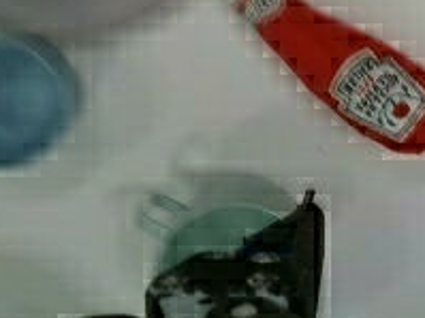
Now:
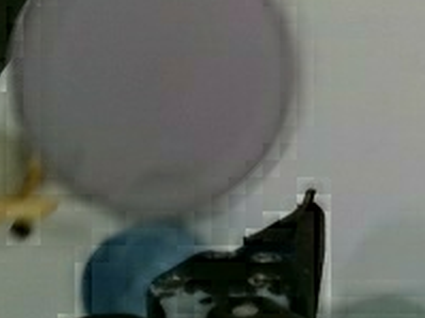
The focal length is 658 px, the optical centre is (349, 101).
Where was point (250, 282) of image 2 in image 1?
on the gripper
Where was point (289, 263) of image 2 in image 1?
on the gripper
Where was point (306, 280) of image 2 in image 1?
on the gripper
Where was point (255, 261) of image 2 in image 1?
on the gripper
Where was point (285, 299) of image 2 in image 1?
on the gripper
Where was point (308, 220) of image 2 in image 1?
on the gripper
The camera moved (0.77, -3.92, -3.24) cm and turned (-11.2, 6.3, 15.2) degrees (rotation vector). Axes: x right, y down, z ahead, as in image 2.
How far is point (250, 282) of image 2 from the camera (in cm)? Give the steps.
Same point in image 1: it moves with the camera, so can't triangulate
Estimated depth ≈ 11.4 cm
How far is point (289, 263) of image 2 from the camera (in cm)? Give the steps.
Same point in image 1: it moves with the camera, so can't triangulate
Estimated depth ≈ 12.0 cm
